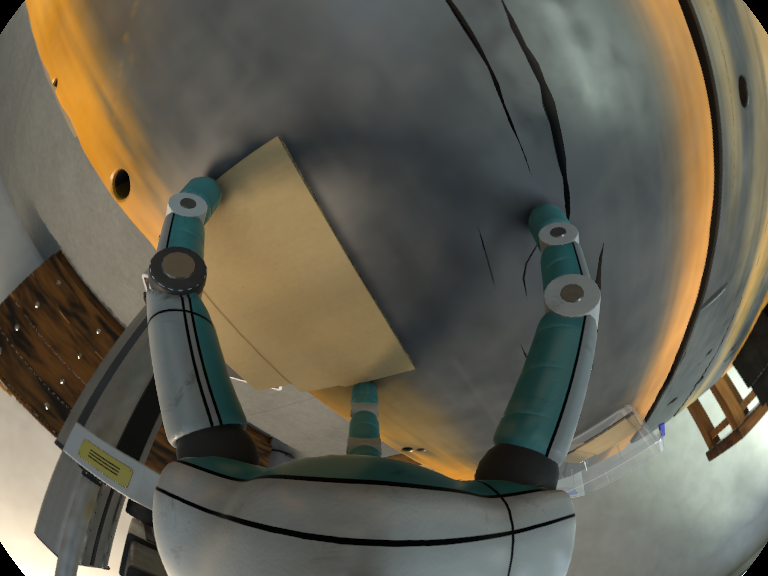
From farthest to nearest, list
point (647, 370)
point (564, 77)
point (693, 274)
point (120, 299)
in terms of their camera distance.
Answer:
point (120, 299) > point (647, 370) > point (693, 274) > point (564, 77)

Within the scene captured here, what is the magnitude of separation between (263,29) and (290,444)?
8.296 ft

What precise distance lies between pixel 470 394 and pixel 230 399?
186 mm

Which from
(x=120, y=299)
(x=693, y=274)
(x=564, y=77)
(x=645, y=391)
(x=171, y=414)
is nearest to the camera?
(x=171, y=414)

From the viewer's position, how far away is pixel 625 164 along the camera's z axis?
3.66 inches

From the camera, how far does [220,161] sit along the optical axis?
0.099m

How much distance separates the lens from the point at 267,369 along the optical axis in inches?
7.01

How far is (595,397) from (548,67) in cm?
29.9

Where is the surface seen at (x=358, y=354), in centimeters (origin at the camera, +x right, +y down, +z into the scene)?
(-1.5, 4.0, 16.3)

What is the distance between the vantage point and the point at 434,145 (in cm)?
9.8

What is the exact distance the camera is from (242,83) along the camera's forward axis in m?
0.080

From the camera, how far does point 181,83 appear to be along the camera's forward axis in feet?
0.246

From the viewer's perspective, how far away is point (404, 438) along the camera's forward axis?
9.54 inches

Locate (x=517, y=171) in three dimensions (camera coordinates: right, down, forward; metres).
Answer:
(0.057, -0.050, 0.102)

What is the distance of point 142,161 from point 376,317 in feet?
0.504

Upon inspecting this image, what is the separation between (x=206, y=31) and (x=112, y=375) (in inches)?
35.73

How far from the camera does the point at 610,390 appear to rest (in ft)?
0.707

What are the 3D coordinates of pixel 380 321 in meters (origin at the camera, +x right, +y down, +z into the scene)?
(-0.002, 0.018, 0.147)

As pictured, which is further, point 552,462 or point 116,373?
point 116,373

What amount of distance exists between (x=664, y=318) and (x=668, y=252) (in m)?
0.082

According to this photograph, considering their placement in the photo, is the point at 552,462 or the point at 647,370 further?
the point at 647,370

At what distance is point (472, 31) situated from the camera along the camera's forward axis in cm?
6.9

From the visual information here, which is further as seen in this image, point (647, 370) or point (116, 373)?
point (116, 373)
